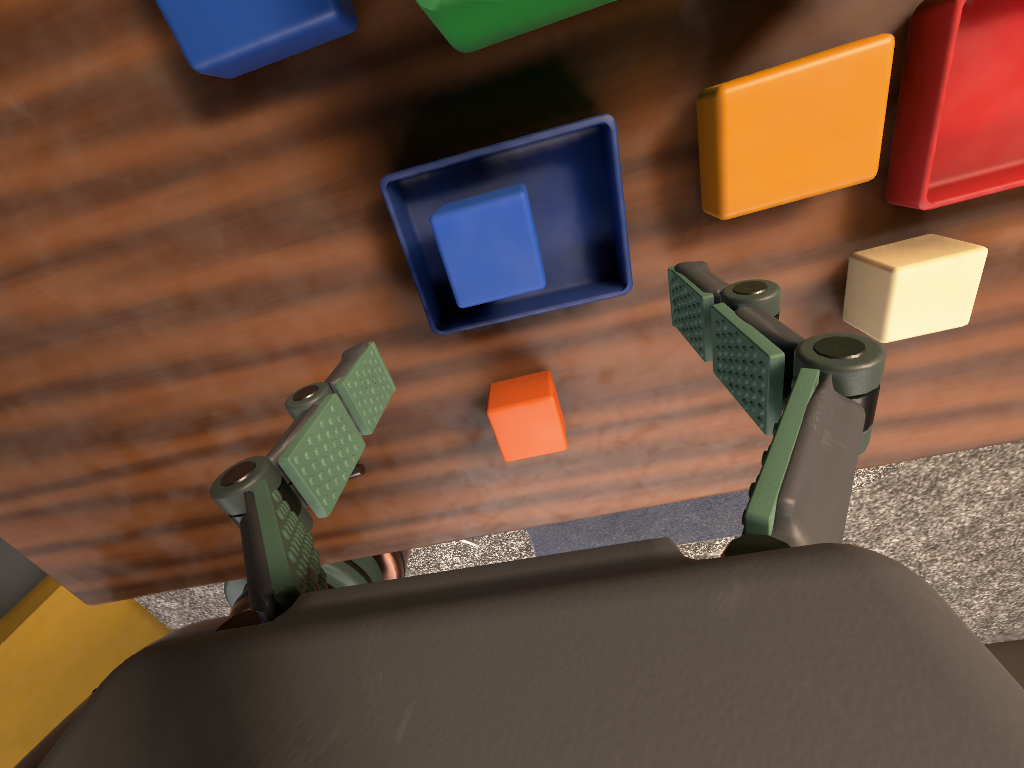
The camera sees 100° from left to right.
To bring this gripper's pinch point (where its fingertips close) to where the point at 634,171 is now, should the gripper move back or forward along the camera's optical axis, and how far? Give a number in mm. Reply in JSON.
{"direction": "forward", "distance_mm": 143}

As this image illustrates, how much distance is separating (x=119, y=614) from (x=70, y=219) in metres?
2.11

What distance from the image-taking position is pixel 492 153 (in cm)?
27.9

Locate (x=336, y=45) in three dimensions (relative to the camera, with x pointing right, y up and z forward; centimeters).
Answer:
(-11.4, 22.1, 27.9)

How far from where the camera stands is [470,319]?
0.35 metres

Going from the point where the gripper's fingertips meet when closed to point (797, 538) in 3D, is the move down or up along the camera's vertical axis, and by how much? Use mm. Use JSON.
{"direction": "down", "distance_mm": 41}

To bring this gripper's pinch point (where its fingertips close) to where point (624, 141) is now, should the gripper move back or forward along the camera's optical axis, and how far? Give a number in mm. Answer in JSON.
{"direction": "forward", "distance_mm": 134}

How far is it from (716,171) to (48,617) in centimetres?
234.3

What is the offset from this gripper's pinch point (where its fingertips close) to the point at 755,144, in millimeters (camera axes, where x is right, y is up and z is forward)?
(149, 133, 99)

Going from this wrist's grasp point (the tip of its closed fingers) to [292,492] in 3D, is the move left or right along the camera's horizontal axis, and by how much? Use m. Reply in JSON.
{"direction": "left", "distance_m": 0.067}

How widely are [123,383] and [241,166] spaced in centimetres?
25.7

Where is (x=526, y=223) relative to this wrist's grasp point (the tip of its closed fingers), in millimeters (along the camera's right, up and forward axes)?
(5, 77, 82)

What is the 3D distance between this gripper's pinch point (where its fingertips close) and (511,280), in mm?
111

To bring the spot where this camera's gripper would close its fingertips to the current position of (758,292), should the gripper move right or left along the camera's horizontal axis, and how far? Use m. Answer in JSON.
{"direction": "right", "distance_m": 0.067}

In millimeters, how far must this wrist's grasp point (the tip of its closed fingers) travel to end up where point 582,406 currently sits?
259

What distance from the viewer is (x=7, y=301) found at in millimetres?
373

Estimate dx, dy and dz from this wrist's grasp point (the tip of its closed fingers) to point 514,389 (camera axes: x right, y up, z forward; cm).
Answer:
(-0.1, -2.2, 21.1)

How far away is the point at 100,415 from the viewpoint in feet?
1.42

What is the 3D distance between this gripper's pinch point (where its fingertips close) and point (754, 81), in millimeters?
229

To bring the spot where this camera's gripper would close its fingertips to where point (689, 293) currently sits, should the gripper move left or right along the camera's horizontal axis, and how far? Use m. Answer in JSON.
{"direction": "right", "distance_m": 0.056}
